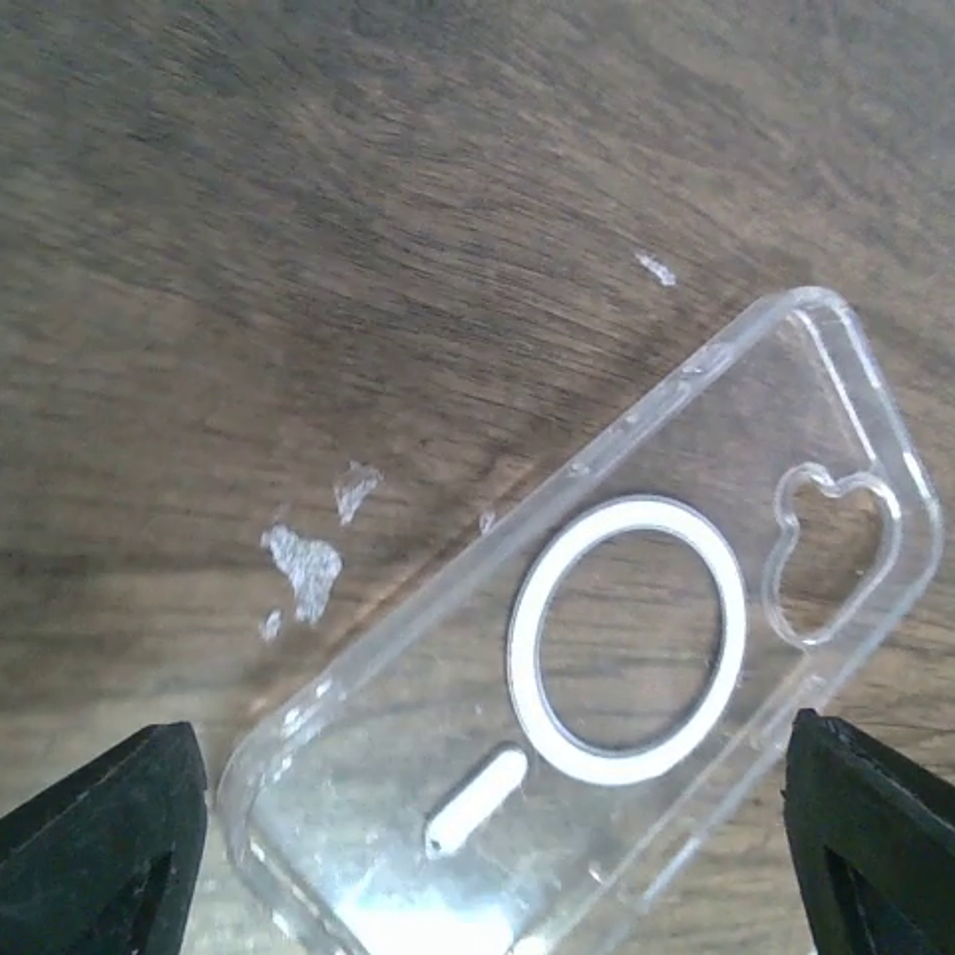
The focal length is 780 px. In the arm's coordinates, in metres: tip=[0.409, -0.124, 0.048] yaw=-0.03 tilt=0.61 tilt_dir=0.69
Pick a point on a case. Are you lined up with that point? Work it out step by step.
Case: pixel (430, 804)
Where the gripper would land, going straight down: (384, 684)
Offset right in the image: about 0.008 m
Offset up in the image: about -0.023 m
Image right, in the arm's axes = (cos(yaw), sin(yaw)) = (cos(-0.03), sin(-0.03)) = (1.000, -0.030)
Image up, in the arm's axes = (-sin(yaw), cos(yaw)) = (0.030, 1.000)
Move = offset right * image right + offset up * image up = 0.008 * (1.000, -0.030) + (-0.023) * (0.030, 1.000) = (0.007, -0.023) m
Target = tip + move = (0.409, -0.124) + (0.007, -0.023) = (0.416, -0.147) m
Length of the move = sqrt(0.007^2 + (-0.023)^2) = 0.024 m
Lined up (within 0.02 m)? 0.024 >= 0.02, so no
